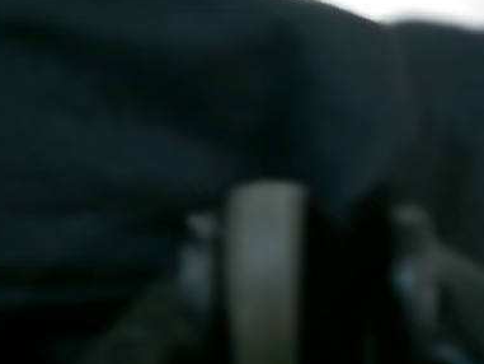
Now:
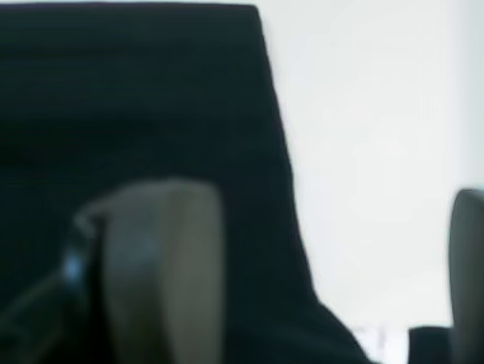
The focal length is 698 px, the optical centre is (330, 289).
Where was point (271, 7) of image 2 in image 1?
out of view
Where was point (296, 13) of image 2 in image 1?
out of view
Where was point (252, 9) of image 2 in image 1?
out of view
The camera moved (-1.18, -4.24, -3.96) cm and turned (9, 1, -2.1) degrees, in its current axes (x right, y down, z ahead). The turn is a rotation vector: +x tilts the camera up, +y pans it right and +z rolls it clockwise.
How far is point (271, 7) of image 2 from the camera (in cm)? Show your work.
Match in image 1: out of view, so can't triangulate
Depth ≈ 23.0 cm
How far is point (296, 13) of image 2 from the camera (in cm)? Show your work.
Match in image 1: out of view, so can't triangulate
Depth ≈ 23.1 cm
